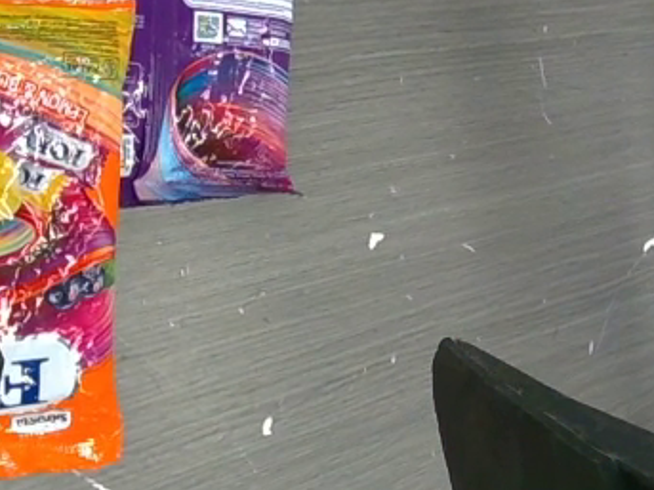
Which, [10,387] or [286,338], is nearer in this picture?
[10,387]

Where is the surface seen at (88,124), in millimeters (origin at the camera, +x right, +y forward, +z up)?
(-86, 263, 44)

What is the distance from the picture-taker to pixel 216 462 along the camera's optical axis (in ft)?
1.096

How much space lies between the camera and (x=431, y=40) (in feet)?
1.315

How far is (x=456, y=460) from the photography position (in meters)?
0.138

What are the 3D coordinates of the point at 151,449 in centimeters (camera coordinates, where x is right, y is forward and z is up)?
(-7.6, 31.5, -8.8)

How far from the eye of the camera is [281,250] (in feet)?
1.151

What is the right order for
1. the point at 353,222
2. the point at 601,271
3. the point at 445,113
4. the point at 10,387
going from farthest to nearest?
the point at 601,271
the point at 445,113
the point at 353,222
the point at 10,387

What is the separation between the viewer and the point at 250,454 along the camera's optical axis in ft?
1.131

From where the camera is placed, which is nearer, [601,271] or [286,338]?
[286,338]

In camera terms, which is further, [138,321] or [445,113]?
[445,113]

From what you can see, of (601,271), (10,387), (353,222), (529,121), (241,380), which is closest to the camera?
(10,387)

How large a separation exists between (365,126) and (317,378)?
0.126 metres

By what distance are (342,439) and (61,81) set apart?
22.0cm

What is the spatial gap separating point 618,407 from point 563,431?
444mm

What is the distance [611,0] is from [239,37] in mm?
284

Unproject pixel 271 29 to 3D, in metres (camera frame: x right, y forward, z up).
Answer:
(-0.023, 0.310, 0.089)

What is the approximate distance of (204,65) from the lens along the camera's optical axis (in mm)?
296

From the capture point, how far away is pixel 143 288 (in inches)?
12.24

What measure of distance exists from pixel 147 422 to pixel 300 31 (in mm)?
191

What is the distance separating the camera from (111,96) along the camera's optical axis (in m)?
0.267

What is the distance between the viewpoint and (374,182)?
0.382 metres

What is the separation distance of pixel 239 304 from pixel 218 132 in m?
0.080
